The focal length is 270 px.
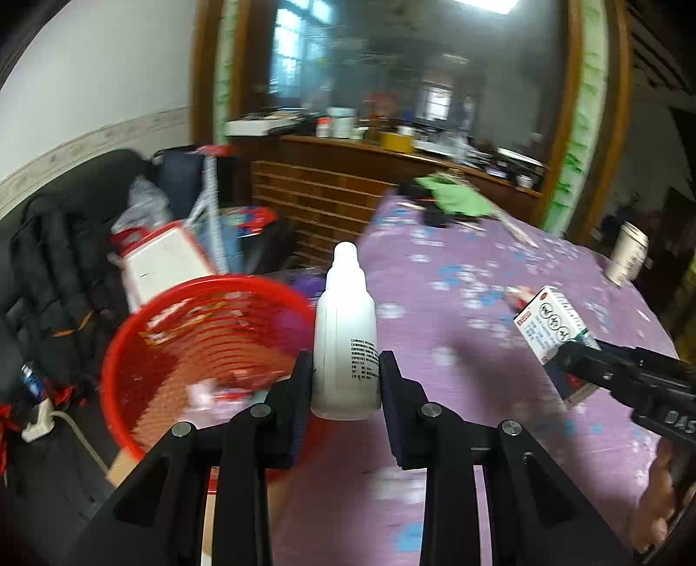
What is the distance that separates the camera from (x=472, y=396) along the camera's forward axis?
0.225 metres

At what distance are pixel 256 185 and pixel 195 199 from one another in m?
0.291

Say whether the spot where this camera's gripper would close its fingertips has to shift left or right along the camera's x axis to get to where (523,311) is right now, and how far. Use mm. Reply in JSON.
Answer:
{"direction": "right", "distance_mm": 118}

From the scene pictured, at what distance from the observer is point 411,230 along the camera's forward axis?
468 mm

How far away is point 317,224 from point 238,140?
49.7 centimetres

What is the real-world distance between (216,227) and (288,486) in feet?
2.498

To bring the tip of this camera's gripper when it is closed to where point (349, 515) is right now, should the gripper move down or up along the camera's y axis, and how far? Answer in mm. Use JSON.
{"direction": "down", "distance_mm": 120}

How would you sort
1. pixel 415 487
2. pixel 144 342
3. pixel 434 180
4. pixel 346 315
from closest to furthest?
pixel 346 315 → pixel 415 487 → pixel 144 342 → pixel 434 180

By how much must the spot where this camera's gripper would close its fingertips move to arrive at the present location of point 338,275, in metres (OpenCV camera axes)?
(-0.004, -0.042, 0.010)

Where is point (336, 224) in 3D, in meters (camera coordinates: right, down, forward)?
(-0.036, -0.243, 0.969)

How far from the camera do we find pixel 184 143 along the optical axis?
43.60 inches

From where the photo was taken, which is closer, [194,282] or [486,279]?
[194,282]

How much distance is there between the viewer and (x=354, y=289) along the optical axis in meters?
0.132

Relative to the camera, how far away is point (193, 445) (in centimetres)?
5.9

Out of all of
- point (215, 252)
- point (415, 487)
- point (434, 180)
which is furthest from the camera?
point (215, 252)

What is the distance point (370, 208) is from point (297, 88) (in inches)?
25.09

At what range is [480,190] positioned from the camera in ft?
2.470

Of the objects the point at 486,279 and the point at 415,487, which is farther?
the point at 486,279

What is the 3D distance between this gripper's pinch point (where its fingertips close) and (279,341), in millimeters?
156

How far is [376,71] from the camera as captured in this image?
2.436ft

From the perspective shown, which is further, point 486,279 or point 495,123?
point 495,123

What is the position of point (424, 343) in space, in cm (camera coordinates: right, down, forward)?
(8.3, 5.7, 27.3)

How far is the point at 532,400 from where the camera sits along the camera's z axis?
8.69 inches

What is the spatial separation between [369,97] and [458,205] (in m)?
0.625

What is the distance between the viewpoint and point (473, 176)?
0.733 meters

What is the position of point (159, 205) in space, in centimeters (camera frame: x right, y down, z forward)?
(-62.1, -28.1, 70.1)

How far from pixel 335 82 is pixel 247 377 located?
3.471 feet
